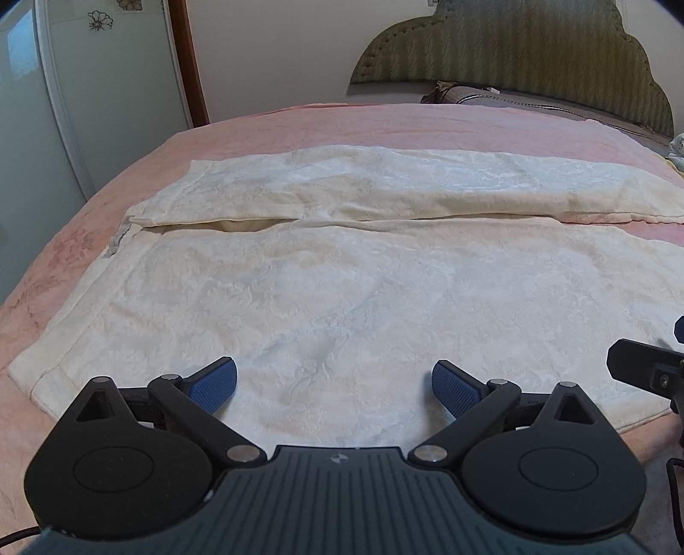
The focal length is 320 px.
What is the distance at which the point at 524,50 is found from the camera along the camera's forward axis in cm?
102.3

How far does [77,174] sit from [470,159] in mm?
943

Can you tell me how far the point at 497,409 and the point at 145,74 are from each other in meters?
1.457

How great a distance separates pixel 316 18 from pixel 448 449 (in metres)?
1.662

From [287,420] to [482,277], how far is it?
154 millimetres

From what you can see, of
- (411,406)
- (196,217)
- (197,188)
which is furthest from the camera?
(197,188)

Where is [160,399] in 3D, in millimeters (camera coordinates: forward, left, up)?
(80, 52, -32)

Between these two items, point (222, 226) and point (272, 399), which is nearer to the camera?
point (272, 399)

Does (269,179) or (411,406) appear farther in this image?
(269,179)

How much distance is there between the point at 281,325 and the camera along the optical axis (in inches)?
7.34

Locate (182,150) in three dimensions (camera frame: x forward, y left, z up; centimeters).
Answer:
(49.0, 28.2, 25.2)

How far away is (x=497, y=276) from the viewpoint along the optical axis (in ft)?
0.665

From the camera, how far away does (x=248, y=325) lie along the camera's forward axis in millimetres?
189

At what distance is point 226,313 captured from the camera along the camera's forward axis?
197mm

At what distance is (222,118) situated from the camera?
1459 mm

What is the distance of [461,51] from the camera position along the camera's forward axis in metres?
1.103

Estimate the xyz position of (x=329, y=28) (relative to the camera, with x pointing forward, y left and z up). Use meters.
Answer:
(1.123, 0.044, 1.217)

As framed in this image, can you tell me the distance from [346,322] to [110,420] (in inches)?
5.47

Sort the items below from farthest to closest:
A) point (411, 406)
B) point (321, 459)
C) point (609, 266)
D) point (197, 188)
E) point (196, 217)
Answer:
point (197, 188) > point (196, 217) > point (609, 266) > point (411, 406) > point (321, 459)

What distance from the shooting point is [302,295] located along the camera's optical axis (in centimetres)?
20.3

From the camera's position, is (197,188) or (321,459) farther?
(197,188)

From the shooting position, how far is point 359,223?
0.253 m

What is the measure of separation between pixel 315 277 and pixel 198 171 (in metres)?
0.289
